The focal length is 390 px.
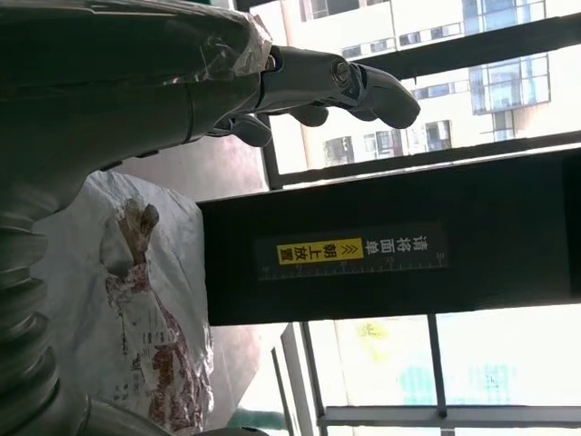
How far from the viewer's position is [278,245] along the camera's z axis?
38.3 centimetres

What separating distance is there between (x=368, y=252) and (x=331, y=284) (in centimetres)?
4.7

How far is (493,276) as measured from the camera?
332 millimetres

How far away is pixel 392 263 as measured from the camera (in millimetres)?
356

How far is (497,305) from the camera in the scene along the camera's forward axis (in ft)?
1.095

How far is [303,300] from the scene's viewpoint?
384mm

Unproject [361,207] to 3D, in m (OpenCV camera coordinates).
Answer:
(0.066, -0.010, 0.357)

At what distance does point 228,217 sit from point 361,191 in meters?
0.134

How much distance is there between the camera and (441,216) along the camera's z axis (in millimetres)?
338

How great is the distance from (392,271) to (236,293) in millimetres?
158

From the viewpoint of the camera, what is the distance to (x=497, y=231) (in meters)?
0.325

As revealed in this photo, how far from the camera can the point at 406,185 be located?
343 millimetres

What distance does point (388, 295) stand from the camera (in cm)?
36.2

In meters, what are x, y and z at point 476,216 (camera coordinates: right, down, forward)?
(0.160, -0.001, 0.329)

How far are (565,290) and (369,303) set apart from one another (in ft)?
0.546

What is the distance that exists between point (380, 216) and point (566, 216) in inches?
5.96

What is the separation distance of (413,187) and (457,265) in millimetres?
80

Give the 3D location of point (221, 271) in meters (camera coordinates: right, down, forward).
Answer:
(-0.070, 0.054, 0.402)
